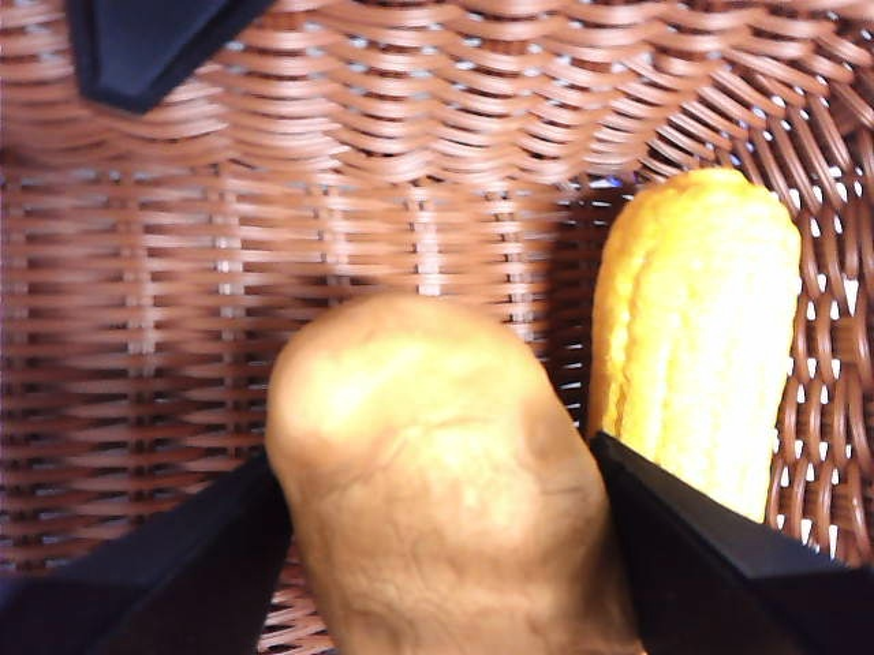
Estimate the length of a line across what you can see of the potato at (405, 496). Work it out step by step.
Physical size ≈ 5.3 cm
Opposite edges: (294, 521), (591, 455)
Apparent size = √((591 - 294)² + (521 - 455)²) = 304 px
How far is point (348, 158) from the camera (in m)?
0.168
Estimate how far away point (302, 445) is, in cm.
9.7
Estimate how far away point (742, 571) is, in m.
0.079
